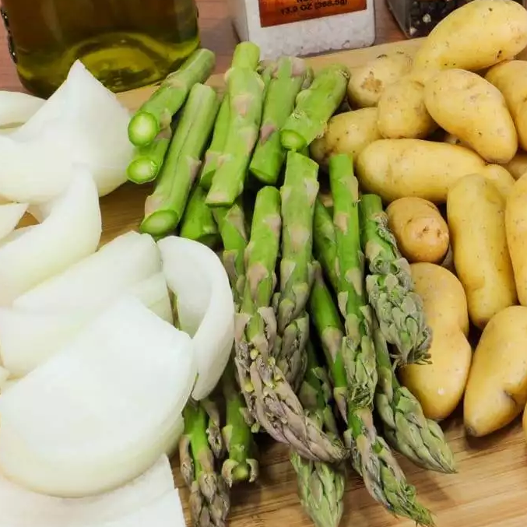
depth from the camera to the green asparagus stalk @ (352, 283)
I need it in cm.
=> 51.4 cm
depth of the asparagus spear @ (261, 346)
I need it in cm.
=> 48.2 cm
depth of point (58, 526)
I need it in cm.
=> 45.5 cm
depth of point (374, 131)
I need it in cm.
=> 59.0 cm
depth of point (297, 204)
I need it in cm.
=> 54.2 cm
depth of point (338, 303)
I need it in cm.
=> 51.6 cm
